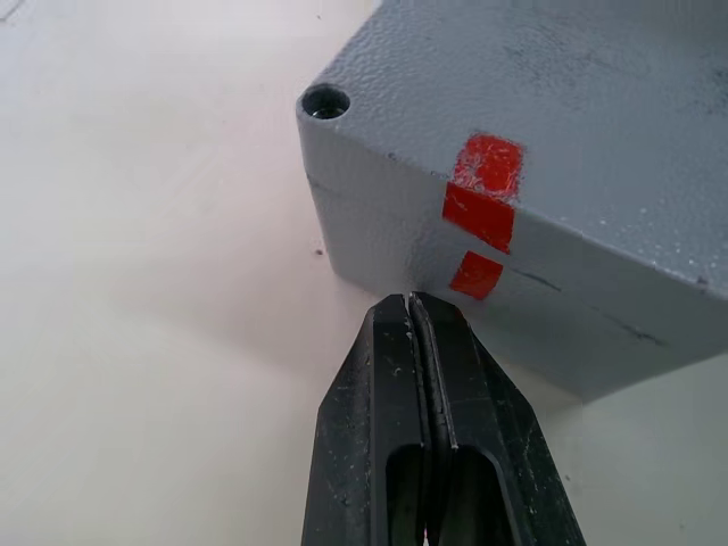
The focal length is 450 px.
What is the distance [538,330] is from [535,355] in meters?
0.014

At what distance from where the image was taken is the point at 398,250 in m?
0.083

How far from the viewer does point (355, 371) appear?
0.235 ft

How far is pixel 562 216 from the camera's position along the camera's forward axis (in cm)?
5.9

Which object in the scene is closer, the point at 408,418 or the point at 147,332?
the point at 408,418

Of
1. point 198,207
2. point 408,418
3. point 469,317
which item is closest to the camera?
point 408,418

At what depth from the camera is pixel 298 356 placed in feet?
0.358

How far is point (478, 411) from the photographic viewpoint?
6.1 centimetres

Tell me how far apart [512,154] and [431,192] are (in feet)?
0.041

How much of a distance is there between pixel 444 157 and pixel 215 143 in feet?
0.333

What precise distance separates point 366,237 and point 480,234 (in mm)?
24

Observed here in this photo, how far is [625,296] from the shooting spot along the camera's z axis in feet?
0.207

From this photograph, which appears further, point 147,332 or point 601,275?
point 147,332

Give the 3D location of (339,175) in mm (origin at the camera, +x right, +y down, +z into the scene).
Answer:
(-4, -15, 71)

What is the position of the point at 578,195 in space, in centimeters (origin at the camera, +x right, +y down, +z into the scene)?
(2.9, -1.0, 6.1)

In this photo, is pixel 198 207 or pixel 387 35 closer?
pixel 387 35

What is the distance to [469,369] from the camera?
6.8 centimetres

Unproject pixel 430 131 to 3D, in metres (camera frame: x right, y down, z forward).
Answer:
(0.010, -0.020, 0.066)

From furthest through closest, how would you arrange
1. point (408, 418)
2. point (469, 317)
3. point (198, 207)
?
point (198, 207) → point (469, 317) → point (408, 418)

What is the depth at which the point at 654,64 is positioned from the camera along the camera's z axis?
73 millimetres

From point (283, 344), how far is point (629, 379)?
7.4 centimetres

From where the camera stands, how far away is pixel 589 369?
0.085 m

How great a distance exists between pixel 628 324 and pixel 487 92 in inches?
1.65
